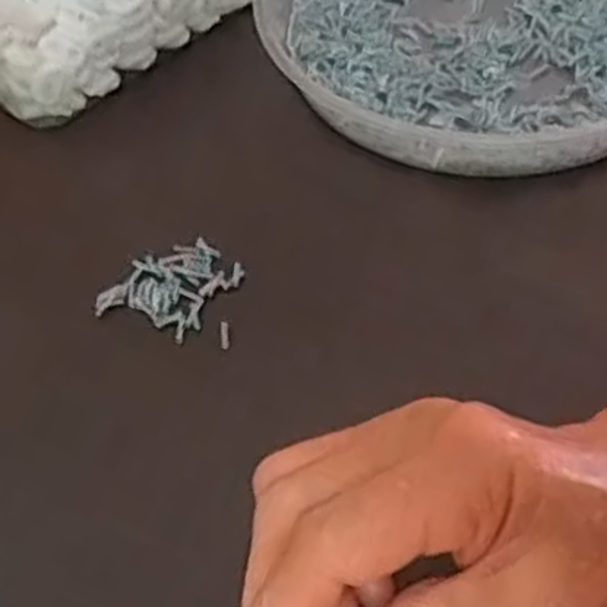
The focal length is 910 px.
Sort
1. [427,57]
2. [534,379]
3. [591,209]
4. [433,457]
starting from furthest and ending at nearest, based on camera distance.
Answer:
[427,57]
[591,209]
[534,379]
[433,457]

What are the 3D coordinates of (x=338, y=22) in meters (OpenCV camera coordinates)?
(0.019, -0.151, 0.494)

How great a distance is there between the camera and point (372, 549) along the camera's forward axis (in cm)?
21.4

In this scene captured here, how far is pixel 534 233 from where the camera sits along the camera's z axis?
399 mm

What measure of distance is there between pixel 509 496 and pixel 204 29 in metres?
0.37

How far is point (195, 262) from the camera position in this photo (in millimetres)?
401

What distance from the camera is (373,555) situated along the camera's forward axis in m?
0.21

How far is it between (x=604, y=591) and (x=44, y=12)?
38.3 centimetres

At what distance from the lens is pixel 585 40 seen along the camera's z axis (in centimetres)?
46.5

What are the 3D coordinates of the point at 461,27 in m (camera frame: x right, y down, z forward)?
(0.085, -0.148, 0.485)

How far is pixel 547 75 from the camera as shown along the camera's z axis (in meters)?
0.46

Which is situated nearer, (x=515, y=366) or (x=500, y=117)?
(x=515, y=366)

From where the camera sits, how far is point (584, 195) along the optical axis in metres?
0.41

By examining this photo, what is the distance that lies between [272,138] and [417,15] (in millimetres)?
121

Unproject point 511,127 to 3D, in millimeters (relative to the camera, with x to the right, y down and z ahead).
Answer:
(99, -84, 433)

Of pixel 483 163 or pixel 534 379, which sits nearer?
pixel 534 379

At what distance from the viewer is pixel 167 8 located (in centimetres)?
48.1

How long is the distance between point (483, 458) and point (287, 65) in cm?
26.9

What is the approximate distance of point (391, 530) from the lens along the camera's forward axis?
0.21 metres

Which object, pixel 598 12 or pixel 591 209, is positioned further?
pixel 598 12

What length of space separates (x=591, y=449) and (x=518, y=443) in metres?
0.03

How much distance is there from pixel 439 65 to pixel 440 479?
0.30 m

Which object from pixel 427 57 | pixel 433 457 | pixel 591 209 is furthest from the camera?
pixel 427 57
